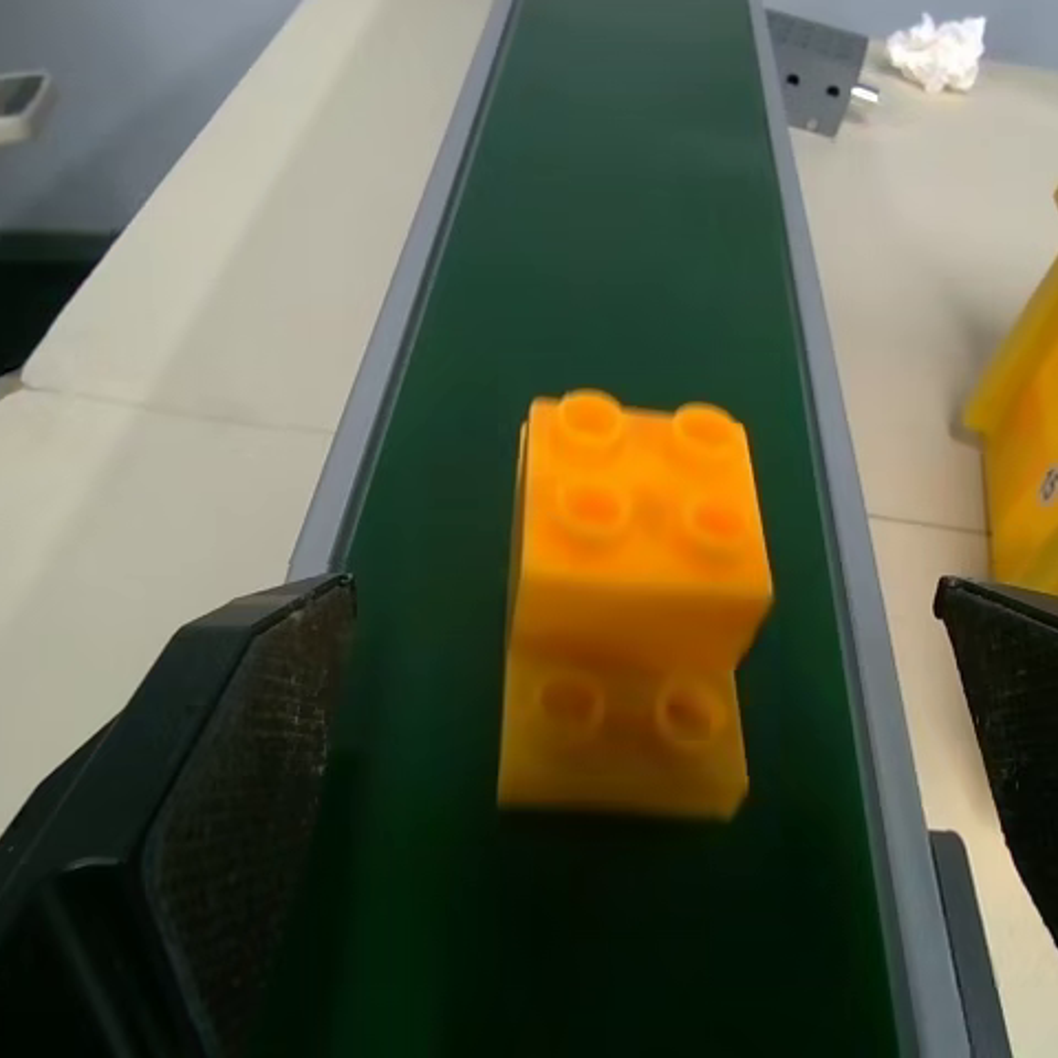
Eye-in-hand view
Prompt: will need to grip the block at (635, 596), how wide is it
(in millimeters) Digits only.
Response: 28

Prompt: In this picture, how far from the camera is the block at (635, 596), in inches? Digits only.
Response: 3.9

